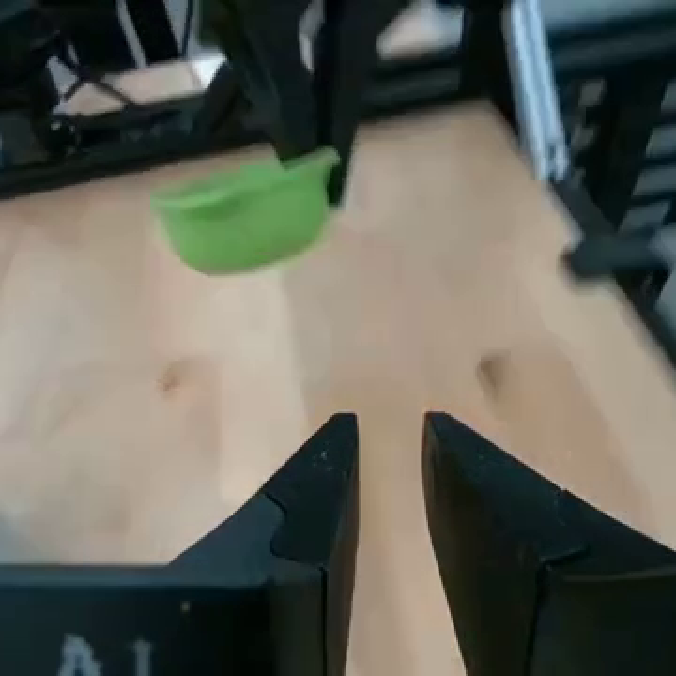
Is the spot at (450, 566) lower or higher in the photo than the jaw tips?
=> lower
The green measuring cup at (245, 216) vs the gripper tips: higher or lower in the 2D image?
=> higher
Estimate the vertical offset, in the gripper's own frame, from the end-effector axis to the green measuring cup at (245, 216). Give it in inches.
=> 1.1 up
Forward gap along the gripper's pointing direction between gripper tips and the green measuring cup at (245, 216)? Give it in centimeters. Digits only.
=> 8.9
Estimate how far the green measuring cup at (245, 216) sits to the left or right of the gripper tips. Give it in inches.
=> 1.5 left
